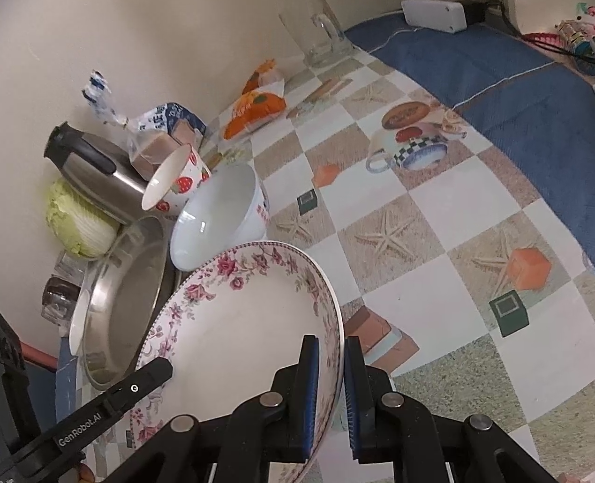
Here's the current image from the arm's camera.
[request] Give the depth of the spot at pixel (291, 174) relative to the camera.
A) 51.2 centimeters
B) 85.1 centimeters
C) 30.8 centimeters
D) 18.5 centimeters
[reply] C
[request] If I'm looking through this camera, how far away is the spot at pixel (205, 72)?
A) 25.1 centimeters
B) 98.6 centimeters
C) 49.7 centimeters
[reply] C
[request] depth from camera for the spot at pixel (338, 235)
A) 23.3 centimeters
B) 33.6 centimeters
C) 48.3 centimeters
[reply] A
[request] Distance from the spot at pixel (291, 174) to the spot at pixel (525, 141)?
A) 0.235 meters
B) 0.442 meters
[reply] A
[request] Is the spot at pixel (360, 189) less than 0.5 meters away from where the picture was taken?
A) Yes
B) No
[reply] A
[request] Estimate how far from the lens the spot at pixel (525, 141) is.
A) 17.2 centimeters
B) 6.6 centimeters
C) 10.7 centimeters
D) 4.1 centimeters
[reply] A
